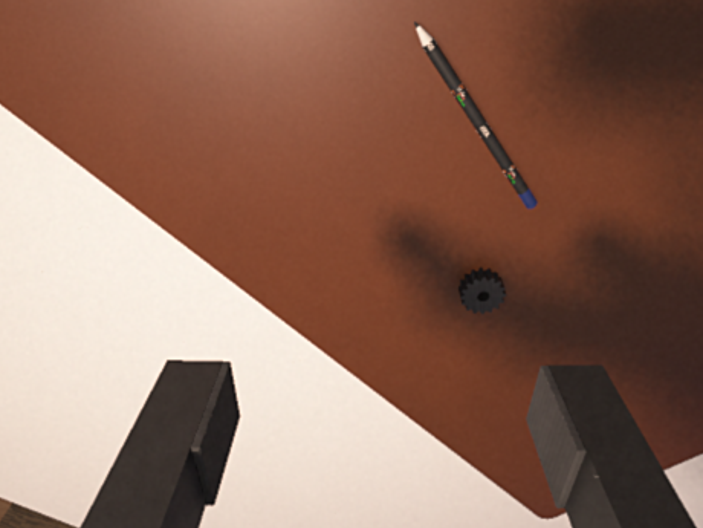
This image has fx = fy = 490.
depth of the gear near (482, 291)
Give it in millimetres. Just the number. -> 309
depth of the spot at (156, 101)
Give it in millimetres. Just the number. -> 271
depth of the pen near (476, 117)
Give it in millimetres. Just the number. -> 257
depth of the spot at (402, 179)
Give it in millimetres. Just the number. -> 285
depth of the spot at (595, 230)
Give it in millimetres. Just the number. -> 295
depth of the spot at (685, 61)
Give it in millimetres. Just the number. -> 243
